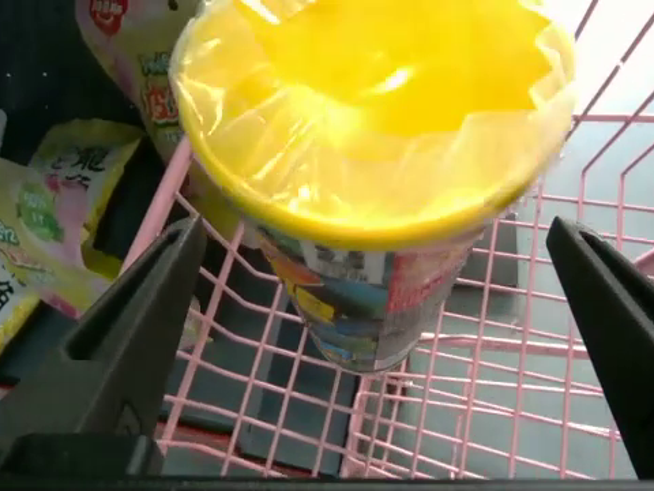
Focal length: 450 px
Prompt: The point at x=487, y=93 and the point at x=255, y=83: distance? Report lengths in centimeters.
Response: Somewhere around 3.8 cm.

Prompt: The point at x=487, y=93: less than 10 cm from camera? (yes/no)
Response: Yes.

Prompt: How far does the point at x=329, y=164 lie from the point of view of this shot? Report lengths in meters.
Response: Roughly 0.067 m from the viewpoint.

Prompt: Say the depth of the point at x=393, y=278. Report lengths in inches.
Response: It's 3.5 in away.

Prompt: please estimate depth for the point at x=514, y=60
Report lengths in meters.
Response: Looks like 0.069 m.

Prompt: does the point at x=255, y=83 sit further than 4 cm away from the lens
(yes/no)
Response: Yes.

